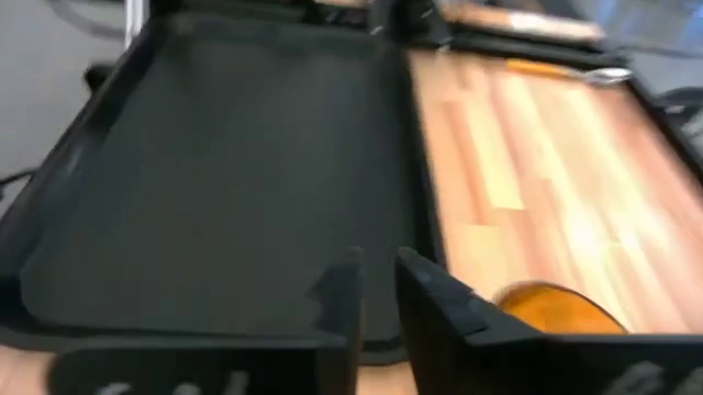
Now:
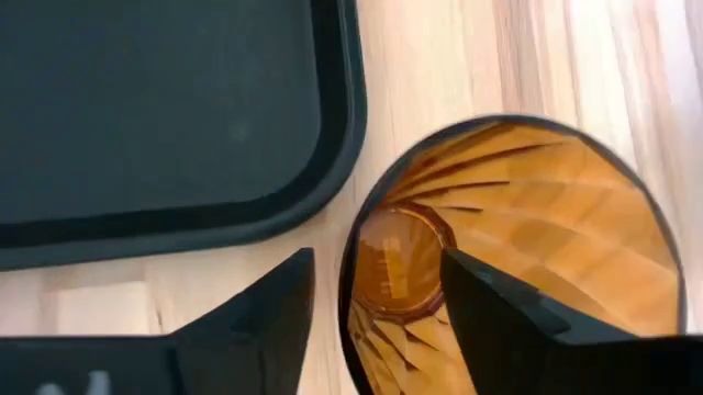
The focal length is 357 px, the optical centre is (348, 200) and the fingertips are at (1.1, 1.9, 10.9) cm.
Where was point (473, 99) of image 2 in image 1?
[510, 275]
